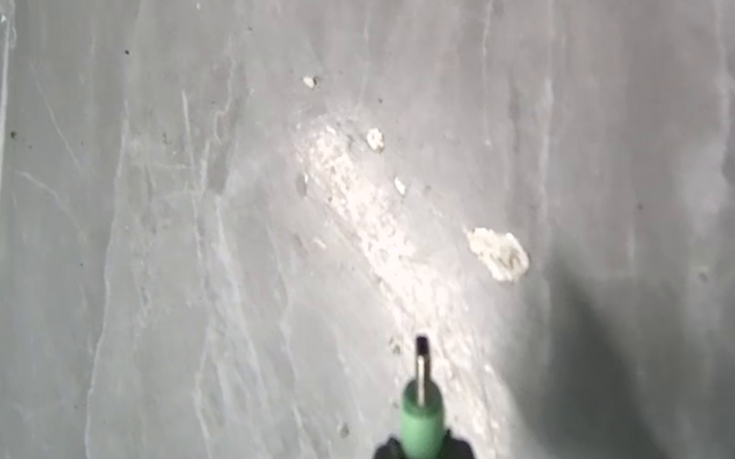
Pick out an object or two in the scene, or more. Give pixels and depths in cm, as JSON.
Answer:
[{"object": "green charging plug", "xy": [423, 408], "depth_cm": 9.2}]

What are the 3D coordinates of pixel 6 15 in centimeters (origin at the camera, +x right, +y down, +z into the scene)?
(-11.0, -6.2, 18.2)

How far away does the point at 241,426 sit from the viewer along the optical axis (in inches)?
6.05

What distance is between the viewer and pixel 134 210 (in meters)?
0.164

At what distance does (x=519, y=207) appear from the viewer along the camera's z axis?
11.6 cm

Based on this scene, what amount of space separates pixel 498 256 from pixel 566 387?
0.085ft

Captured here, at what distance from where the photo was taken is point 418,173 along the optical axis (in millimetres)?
125

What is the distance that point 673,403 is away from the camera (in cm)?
10.8

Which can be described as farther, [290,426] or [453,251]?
[290,426]

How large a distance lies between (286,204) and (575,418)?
0.075 m

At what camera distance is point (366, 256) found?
13.3 cm

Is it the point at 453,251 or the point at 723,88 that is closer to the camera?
the point at 723,88

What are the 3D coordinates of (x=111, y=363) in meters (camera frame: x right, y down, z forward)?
(-0.069, 0.032, 0.173)

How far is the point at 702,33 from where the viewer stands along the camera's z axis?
3.85 inches

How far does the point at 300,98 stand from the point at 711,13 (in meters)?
0.086

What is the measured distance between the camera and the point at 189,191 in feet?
0.507

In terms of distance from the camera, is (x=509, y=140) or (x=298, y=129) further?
(x=298, y=129)

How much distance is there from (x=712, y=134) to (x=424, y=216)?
56 millimetres
